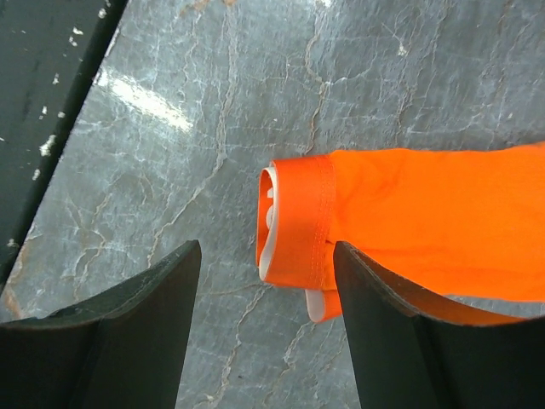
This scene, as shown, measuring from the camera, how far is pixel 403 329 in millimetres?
74

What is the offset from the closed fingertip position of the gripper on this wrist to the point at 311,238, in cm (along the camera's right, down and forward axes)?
(2.1, -0.5, 1.0)

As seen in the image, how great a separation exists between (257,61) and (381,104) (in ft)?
0.225

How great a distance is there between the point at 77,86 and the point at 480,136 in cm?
21.7

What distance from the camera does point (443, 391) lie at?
62 millimetres

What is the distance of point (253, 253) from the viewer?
7.94 inches

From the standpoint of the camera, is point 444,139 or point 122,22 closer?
point 122,22

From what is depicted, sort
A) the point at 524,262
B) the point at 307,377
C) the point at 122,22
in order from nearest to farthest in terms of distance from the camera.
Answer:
1. the point at 122,22
2. the point at 524,262
3. the point at 307,377

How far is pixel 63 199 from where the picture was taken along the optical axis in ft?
0.602

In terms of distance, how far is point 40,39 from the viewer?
0.511ft

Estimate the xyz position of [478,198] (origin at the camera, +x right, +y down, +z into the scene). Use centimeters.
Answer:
(10.9, -0.4, 17.3)

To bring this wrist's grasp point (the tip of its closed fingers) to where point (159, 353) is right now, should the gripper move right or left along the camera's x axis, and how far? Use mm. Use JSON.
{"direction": "left", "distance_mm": 30}

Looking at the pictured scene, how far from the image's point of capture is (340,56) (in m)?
0.167

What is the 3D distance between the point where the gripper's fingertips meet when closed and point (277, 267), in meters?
0.014

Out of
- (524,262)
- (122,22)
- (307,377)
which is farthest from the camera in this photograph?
(307,377)

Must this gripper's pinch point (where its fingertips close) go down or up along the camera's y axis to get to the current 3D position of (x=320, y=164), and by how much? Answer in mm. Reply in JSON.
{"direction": "up", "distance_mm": 41}

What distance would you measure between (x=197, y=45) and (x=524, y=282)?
0.214 meters

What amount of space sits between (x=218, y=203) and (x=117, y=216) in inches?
2.29

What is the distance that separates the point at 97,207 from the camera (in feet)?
0.610

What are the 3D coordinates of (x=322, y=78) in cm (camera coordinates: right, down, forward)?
(2.6, -6.5, 17.0)

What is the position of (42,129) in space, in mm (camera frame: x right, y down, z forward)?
(-118, -39, 170)

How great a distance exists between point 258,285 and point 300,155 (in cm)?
8.5

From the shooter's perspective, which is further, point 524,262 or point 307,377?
point 307,377

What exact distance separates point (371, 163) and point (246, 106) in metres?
0.071

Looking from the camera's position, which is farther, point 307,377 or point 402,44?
point 307,377

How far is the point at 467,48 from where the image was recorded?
17.0cm

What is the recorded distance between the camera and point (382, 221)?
0.572 feet
